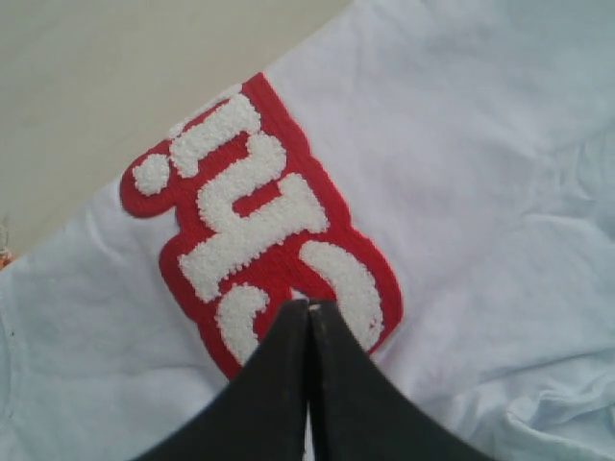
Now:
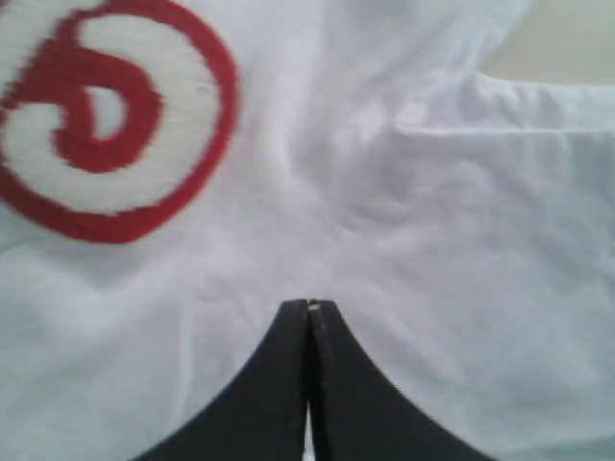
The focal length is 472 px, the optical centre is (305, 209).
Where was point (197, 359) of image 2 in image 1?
hidden
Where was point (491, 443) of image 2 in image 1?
out of view
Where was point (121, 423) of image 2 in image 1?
hidden
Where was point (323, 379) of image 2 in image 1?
on the gripper
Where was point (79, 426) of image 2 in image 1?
hidden
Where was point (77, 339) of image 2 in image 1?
hidden
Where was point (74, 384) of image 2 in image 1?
hidden
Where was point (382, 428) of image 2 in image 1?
on the gripper
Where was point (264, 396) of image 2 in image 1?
on the gripper
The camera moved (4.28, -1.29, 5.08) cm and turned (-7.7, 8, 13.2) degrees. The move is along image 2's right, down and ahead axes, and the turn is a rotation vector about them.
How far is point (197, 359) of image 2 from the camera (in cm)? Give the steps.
Same point in image 1: hidden, so can't triangulate
Depth by eye ≈ 18.3 cm
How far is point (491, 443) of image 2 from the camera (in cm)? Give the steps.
Same point in image 1: out of view, so can't triangulate
Depth by eye ≈ 18.0 cm
